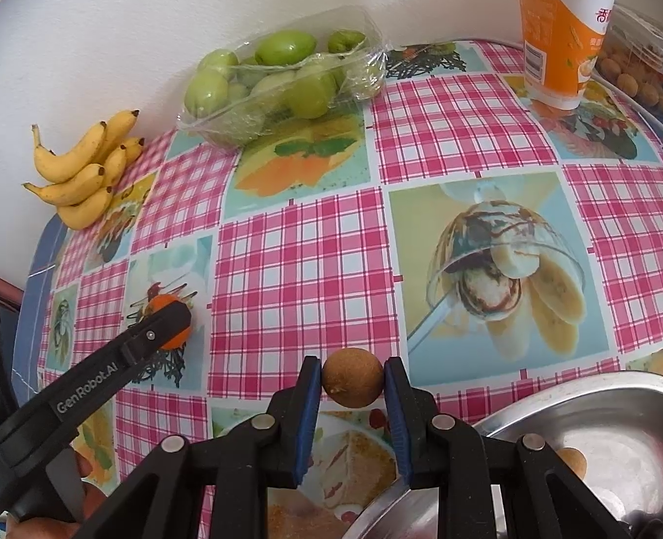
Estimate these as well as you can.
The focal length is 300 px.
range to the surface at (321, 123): 22.8 centimeters.
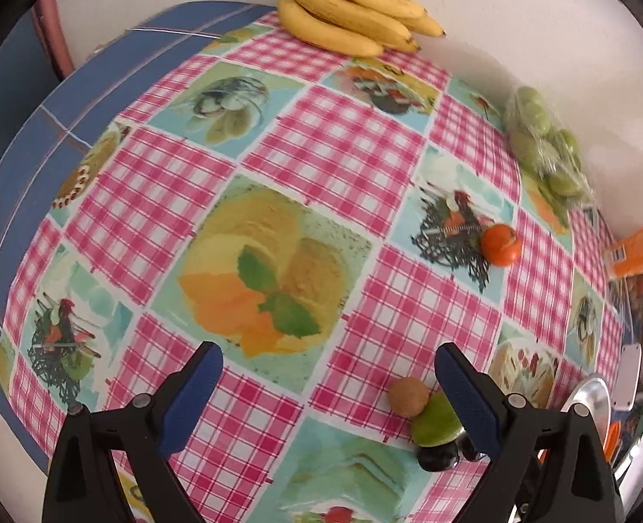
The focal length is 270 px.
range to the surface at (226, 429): 13.4 centimeters.
